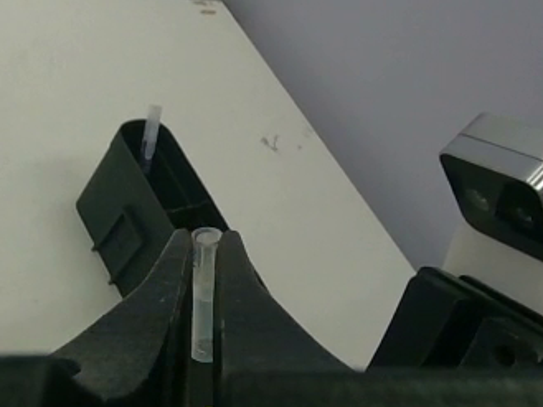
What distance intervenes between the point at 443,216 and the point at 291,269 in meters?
0.24

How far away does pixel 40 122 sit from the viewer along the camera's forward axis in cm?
58.9

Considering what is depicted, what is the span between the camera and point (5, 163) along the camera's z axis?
539mm

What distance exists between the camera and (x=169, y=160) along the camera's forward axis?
0.53 m

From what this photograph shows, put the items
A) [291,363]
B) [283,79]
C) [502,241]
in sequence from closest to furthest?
[291,363], [502,241], [283,79]

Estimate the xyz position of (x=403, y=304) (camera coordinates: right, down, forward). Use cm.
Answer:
(4.7, 3.6, 23.3)

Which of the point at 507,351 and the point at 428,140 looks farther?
the point at 428,140

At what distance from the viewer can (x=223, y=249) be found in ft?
0.43

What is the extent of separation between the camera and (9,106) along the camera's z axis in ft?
1.90

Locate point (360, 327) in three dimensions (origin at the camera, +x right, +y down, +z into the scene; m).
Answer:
(0.091, 0.127, 0.675)

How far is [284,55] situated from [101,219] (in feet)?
1.59

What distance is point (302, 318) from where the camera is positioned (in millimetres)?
634

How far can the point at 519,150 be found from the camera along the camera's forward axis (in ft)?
0.68

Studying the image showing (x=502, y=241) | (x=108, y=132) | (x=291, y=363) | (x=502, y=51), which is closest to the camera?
(x=291, y=363)

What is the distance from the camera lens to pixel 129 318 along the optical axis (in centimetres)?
9.5

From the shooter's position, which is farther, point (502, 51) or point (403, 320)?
point (502, 51)

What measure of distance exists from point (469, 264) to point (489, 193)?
0.112ft

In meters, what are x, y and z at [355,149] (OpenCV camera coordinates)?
(0.112, -0.074, 0.869)

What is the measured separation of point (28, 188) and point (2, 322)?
5.04 inches

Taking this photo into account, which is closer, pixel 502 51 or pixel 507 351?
pixel 507 351

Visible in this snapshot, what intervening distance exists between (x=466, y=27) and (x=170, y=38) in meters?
0.35

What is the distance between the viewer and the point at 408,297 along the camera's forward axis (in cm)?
23.3

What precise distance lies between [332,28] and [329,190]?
0.767 feet
